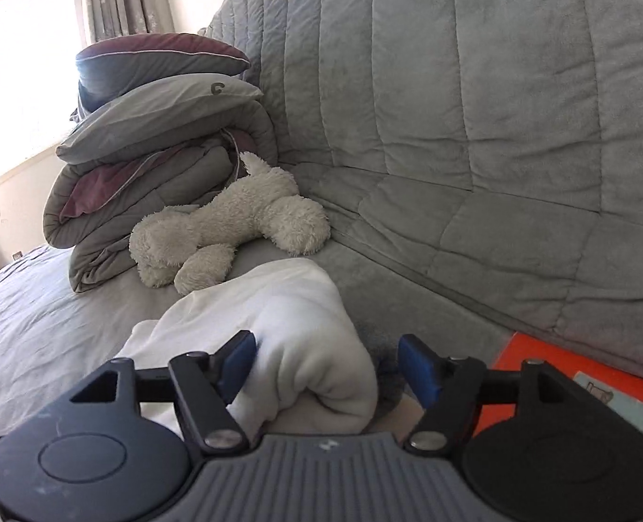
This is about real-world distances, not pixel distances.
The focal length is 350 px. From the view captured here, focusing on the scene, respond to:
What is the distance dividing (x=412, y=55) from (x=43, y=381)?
0.620m

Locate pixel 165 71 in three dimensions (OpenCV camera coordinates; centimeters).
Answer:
(-32.0, -38.6, 58.4)

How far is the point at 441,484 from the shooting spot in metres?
0.044

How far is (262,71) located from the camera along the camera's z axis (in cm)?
69.0

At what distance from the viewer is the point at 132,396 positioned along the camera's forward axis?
0.067 meters

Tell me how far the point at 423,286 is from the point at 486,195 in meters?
0.108

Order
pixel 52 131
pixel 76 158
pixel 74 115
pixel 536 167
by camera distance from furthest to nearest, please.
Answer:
pixel 52 131, pixel 74 115, pixel 76 158, pixel 536 167

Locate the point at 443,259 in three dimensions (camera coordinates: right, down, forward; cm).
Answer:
(11.5, -0.2, 31.4)

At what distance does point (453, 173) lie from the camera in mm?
333

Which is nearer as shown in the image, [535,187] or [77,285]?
[535,187]

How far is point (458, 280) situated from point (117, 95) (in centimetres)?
70.1

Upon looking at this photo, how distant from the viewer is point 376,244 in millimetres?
389

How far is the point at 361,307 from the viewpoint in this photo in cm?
33.4

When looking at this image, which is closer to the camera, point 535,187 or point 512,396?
point 512,396

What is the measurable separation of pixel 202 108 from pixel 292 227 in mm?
319

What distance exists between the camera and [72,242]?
567 mm

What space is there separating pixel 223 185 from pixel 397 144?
416 mm

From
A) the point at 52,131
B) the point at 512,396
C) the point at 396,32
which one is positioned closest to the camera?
the point at 512,396

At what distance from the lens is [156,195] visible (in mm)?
611

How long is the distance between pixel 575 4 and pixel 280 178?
43.1cm

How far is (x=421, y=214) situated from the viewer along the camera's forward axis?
13.91 inches

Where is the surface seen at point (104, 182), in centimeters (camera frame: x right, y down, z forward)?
(-40.2, -14.3, 54.4)

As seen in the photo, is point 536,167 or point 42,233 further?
point 42,233
